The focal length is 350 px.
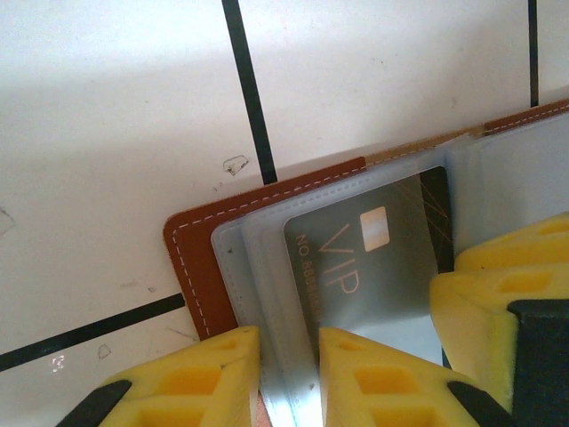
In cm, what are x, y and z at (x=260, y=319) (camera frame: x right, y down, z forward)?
(-0.6, 2.7, 9.0)

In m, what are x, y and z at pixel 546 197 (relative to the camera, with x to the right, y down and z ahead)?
(0.087, -0.006, 0.115)

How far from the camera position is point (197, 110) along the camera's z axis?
84 mm

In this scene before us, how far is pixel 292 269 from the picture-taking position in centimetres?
8.7

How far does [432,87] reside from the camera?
10.6cm

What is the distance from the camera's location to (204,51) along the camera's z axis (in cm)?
8.2

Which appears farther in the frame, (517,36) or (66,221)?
(517,36)

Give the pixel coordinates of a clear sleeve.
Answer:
(262, 276)

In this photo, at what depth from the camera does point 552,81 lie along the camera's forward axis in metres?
0.122

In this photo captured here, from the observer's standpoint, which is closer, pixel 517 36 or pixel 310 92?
pixel 310 92

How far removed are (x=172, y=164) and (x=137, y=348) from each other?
4.8cm

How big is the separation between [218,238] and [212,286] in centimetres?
1.3

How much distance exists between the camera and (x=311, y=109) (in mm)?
94

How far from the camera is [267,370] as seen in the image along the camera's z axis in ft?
0.311

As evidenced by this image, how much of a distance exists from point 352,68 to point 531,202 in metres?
0.072

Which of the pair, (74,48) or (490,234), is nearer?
(74,48)

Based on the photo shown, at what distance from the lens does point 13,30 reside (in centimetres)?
7.0

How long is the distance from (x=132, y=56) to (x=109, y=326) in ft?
0.210
